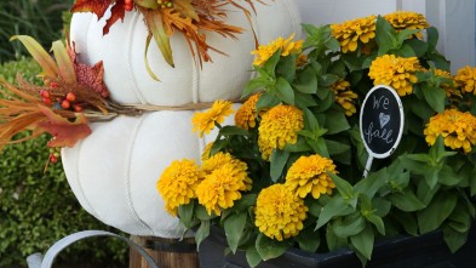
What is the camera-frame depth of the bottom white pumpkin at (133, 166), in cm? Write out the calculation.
Edge pixels: (60, 153), (202, 153)
Physical span parallel to the image plane ≈ 32.8 cm
Apparent span = 202 − 60 = 142 px
Focal length ≈ 1340 px
Depth = focal length × physical span ÷ apparent span = 1340 × 32.8 ÷ 142 = 309.5 cm
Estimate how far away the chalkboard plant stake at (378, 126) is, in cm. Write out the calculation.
Edge pixels: (370, 89), (370, 171)
Physical span parallel to the image plane ≈ 17.4 cm
Apparent span = 171 − 89 = 82 px
Depth = focal length × physical span ÷ apparent span = 1340 × 17.4 ÷ 82 = 284.3 cm
